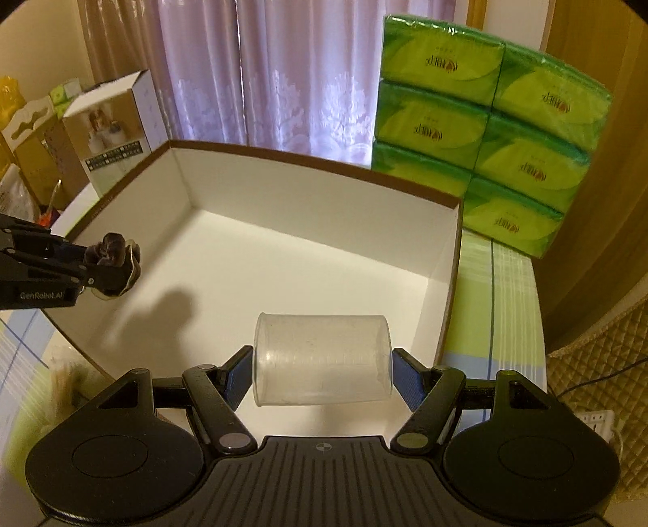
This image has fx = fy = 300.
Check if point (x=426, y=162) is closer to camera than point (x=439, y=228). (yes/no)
no
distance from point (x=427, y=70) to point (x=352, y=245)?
217 millimeters
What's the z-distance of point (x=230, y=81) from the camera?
1067 millimeters
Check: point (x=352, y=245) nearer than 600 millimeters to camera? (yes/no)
yes
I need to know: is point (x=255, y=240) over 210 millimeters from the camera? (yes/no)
yes
